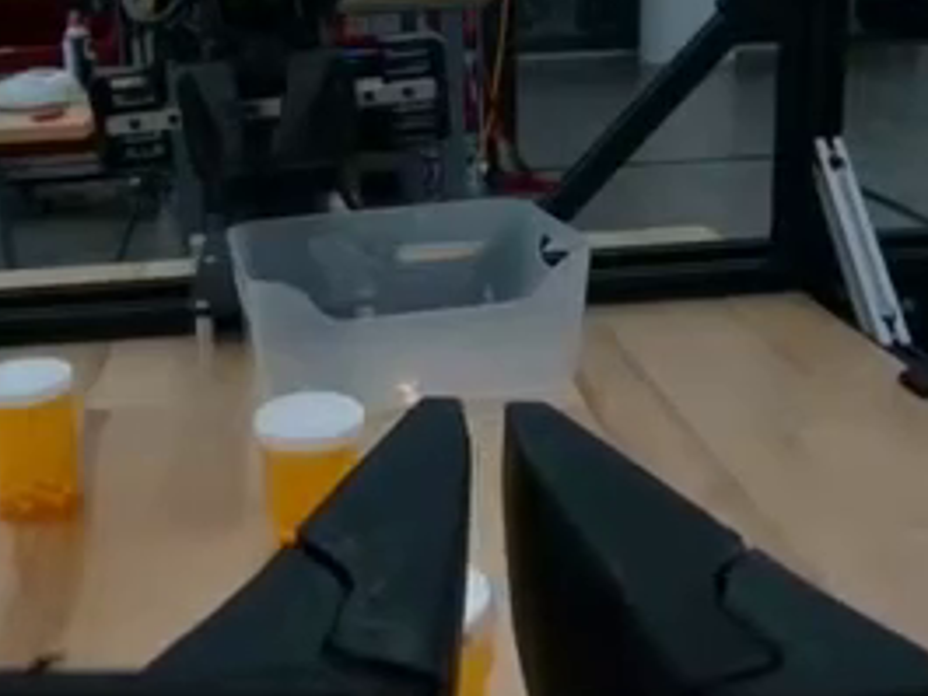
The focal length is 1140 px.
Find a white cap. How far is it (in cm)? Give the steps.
Pixel: (309, 417)
Edges: (253, 421), (362, 421)
Apparent size = 362 − 253 = 109 px
Physical size ≈ 4.5 cm
Depth = focal length × physical size / apparent size = 1140 × 4.5 / 109 = 47.1 cm
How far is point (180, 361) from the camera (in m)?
0.71
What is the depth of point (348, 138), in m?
0.58
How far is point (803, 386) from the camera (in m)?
0.64
